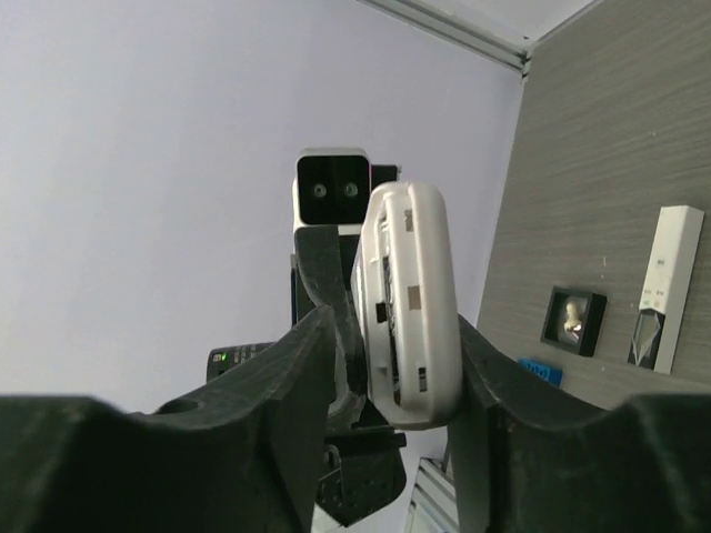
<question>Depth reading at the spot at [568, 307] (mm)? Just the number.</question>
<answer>529</answer>
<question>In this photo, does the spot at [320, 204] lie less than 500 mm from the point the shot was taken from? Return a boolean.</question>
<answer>True</answer>
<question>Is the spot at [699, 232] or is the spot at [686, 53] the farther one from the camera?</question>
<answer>spot at [686, 53]</answer>
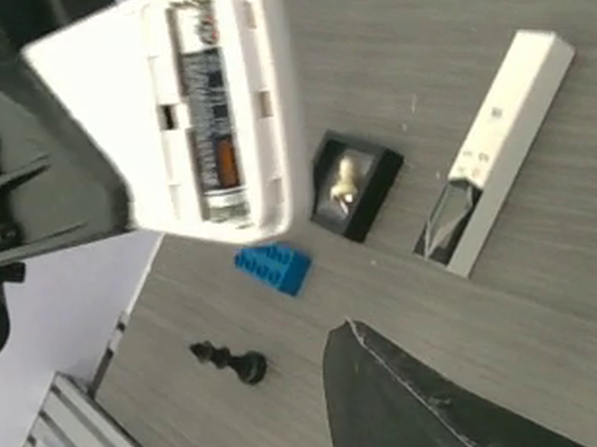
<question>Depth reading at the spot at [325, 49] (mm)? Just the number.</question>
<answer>725</answer>
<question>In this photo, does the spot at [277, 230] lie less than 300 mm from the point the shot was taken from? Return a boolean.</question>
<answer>True</answer>
